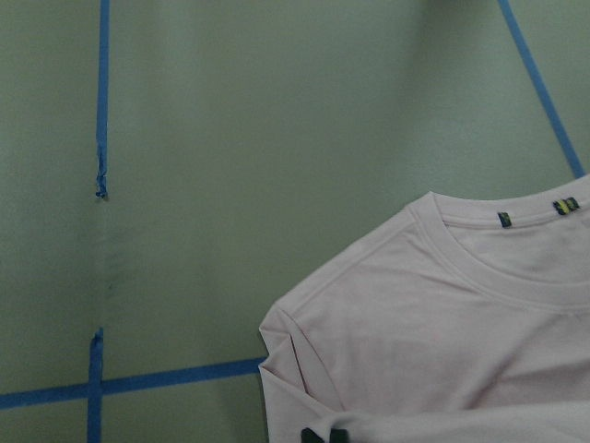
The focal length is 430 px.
### Given the spot at 101,409 and the spot at 247,25, return the one closer to the camera.
[A] the spot at 101,409
[B] the spot at 247,25
A

### Given the spot at 191,425 and the spot at 306,141, return the one closer to the camera.
[A] the spot at 306,141
[B] the spot at 191,425
B

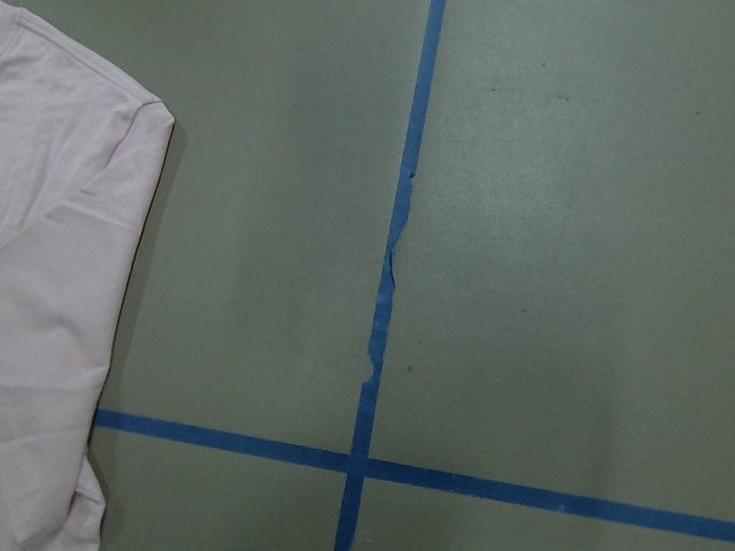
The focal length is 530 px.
### Given the spot at 425,367 and the spot at 99,44, return the one closer to the camera.
[A] the spot at 425,367
[B] the spot at 99,44
A

